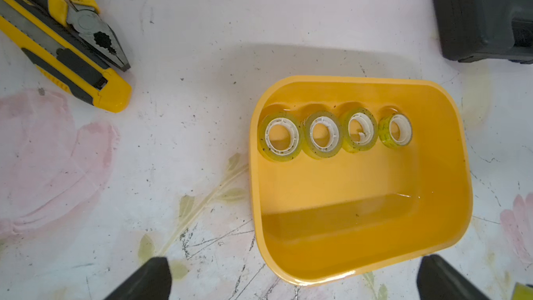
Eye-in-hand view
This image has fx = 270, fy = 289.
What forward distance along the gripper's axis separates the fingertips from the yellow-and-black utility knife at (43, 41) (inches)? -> Around 6.0 in.
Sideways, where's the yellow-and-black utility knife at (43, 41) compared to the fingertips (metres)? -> 0.200 m left.
